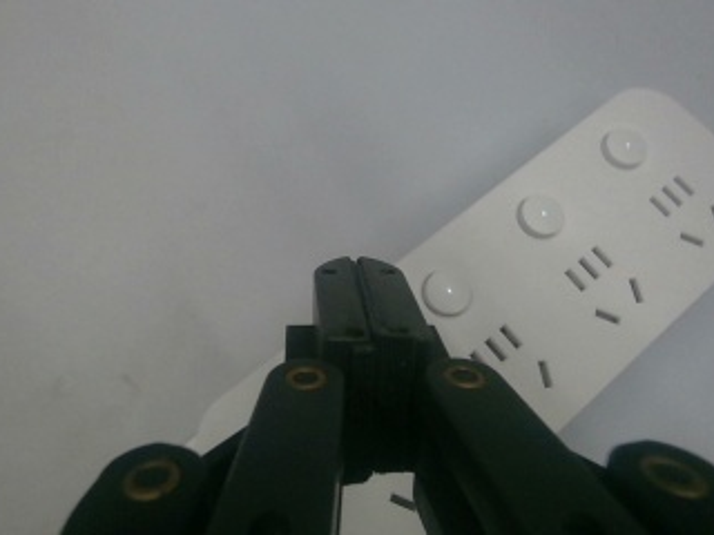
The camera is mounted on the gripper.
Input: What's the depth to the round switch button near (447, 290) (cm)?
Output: approximately 14.8cm
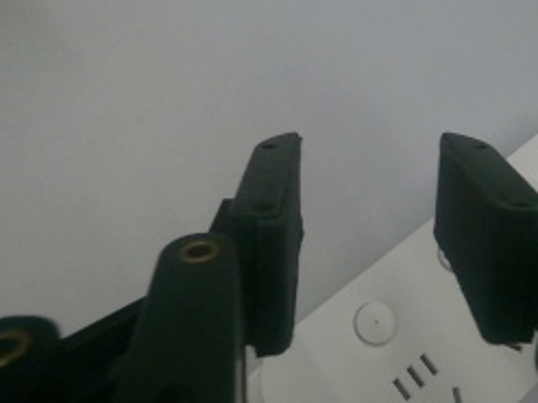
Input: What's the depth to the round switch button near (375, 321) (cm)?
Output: approximately 17.0cm
